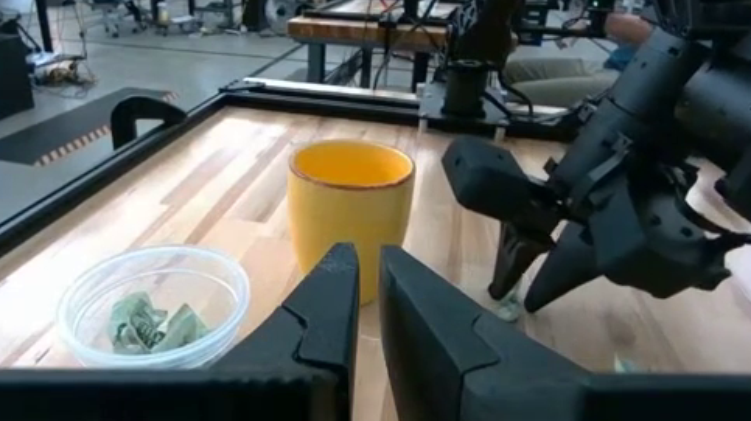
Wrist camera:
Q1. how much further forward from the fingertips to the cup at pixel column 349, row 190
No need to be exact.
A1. 19 centimetres

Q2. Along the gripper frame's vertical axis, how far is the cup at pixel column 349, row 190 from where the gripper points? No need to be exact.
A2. down: 5 centimetres

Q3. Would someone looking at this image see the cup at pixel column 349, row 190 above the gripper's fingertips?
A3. yes

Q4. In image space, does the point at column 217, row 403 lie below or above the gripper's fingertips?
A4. below

